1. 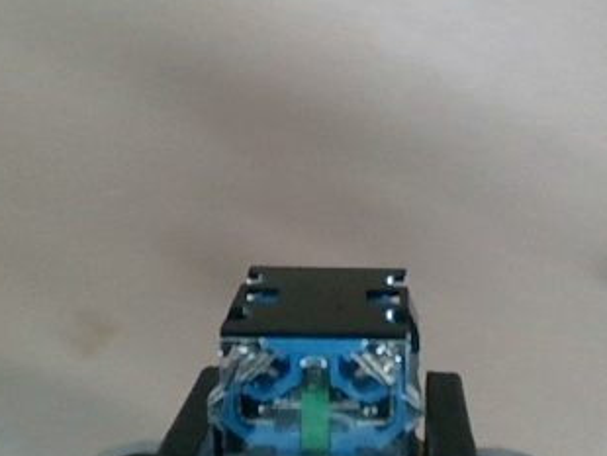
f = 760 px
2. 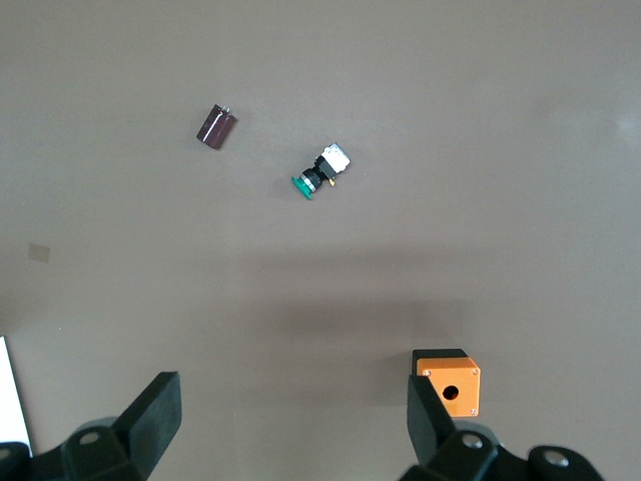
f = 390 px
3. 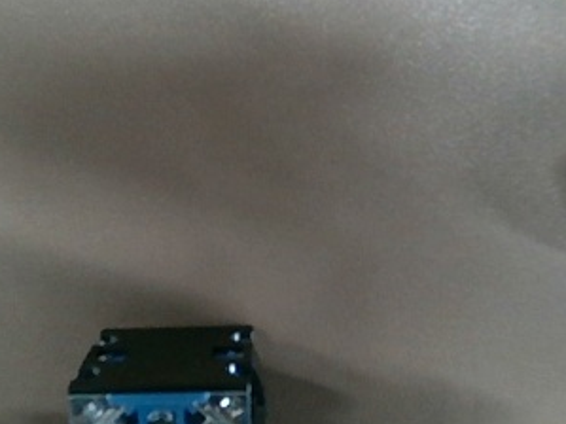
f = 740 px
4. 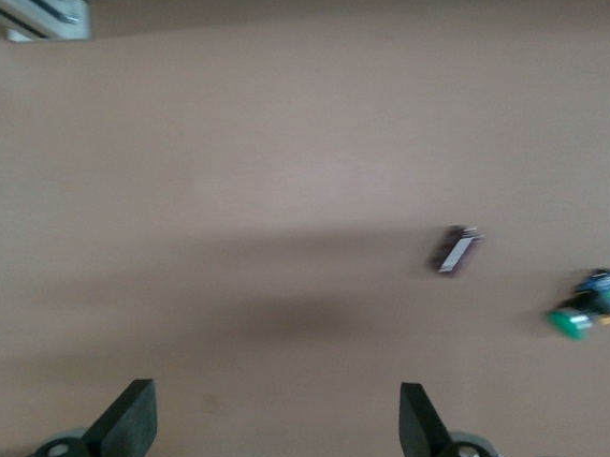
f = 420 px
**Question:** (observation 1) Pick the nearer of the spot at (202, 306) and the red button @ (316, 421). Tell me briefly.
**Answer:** Looks like the red button @ (316, 421).

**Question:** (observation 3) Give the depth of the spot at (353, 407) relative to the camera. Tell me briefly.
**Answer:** About 6 inches from the camera.

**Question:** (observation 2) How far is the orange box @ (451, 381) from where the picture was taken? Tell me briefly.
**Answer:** It's about 21 inches away.

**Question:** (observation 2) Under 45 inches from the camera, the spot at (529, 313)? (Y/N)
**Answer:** Y

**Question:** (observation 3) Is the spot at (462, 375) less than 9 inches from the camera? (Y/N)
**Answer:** Y

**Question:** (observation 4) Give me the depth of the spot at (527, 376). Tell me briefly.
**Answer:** Looks like 18 inches.

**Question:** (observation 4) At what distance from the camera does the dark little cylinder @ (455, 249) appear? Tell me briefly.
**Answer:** Roughly 17 inches from the viewpoint.

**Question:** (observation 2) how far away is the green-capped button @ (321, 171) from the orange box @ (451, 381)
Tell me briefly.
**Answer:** I'd say 13 inches.

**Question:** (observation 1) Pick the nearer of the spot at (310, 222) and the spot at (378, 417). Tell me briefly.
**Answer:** Closer: the spot at (378, 417)

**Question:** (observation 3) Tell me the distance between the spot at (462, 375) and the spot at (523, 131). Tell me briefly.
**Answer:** I'd say 2 inches.

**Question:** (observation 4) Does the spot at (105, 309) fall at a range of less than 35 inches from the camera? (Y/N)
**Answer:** Y

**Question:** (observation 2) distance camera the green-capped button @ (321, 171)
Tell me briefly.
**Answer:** 20 inches, roughly.

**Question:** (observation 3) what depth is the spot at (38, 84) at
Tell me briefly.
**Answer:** The spot at (38, 84) sits about 5 inches away.

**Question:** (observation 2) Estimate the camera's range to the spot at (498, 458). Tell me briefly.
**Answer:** About 4 inches from the camera.

